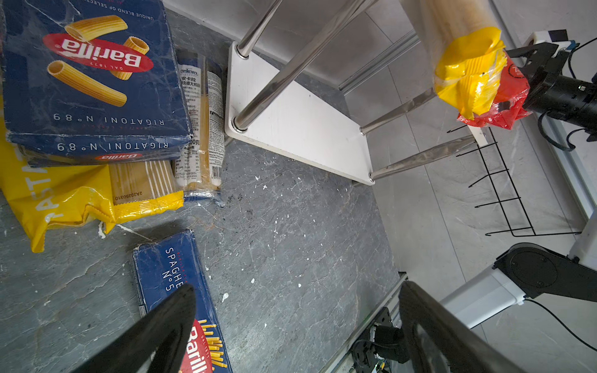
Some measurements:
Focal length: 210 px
Operator: In the wrist image, what vertical offset does the long Barilla box at 94,103 have from the end effector's pointing axis, in cm?
Robot: up by 5.5 centimeters
Operator: In the wrist image, what vertical offset does the red bag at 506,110 have from the end effector's pointing axis, in cm?
Robot: up by 3.8 centimeters
Operator: Robot, how far forward along the approach axis is the red bag from your fingertips, in cm?
Robot: 21.4 centimeters
